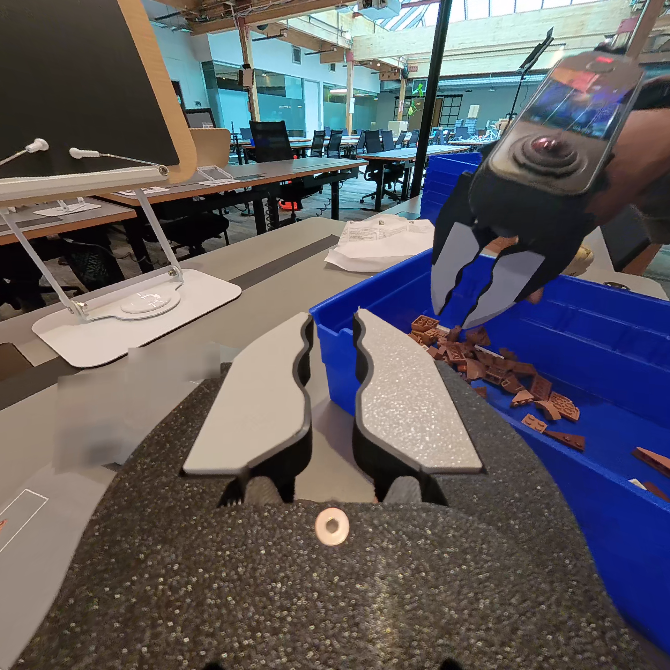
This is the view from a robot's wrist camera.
Tell me the distance between the camera and the bench at (253, 275). A rough figure will do.
49 cm, roughly.
Give me the range from the camera to the point at (267, 161). A rough figure will do.
Its depth is about 289 cm.
Pick the farther one: the point at (667, 319) or the point at (589, 487).
It would be the point at (667, 319).
Using depth, how far is the bench at (253, 275) from the point at (589, 487)? A rough figure will do.
Roughly 48 cm in a straight line.
